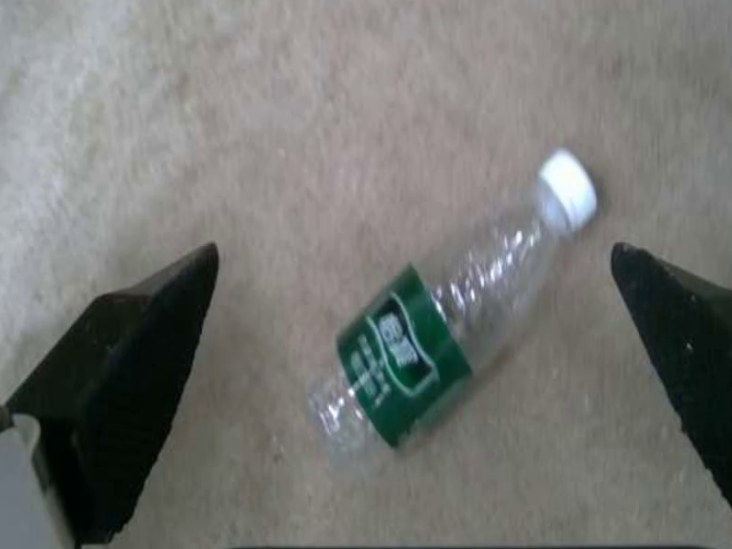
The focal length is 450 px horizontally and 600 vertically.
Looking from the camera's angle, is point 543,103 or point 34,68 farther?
point 34,68

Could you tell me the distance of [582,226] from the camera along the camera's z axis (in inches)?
9.66

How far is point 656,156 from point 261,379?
265mm

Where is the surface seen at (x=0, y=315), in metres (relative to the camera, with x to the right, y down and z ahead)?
(-0.374, 0.031, 0.465)

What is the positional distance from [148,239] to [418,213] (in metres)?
0.244

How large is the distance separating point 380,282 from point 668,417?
6.50 inches

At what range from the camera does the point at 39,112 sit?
499mm

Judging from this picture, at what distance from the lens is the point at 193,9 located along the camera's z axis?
414 millimetres

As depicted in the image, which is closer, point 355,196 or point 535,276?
point 535,276

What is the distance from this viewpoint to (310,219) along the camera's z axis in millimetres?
322

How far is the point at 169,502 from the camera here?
1.086 ft

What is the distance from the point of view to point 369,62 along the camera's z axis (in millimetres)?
324

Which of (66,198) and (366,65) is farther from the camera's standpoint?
(66,198)

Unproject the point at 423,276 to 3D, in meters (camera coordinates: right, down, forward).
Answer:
(0.034, 0.001, 0.266)

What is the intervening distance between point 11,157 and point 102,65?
0.149 metres

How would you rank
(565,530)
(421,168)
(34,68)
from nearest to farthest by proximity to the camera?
(565,530) < (421,168) < (34,68)

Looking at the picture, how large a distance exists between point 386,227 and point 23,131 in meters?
0.463

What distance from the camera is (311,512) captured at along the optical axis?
0.939ft

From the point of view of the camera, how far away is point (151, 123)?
413 millimetres

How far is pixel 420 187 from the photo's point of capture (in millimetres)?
291

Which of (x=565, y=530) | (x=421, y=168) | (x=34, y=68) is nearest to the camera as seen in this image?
(x=565, y=530)

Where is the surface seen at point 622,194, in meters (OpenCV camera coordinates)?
(0.141, -0.033, 0.241)

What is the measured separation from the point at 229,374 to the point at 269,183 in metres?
0.110
